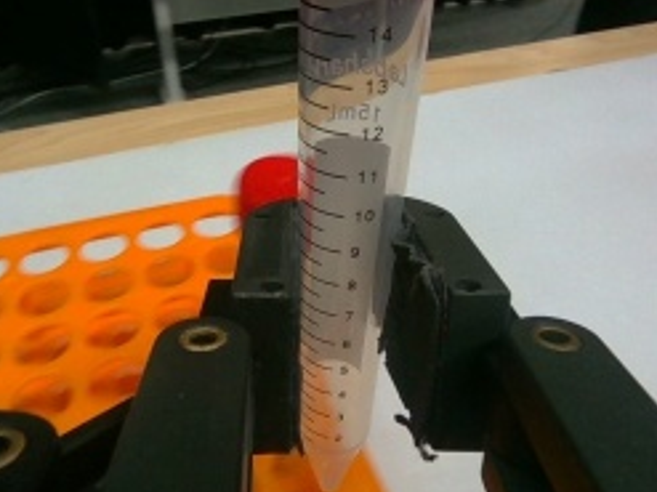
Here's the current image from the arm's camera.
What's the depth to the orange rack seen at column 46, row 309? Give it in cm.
19.7 centimeters
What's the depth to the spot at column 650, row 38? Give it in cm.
58.4 centimeters
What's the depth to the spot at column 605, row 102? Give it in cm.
43.2 centimeters
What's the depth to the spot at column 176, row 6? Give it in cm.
157.8 centimeters
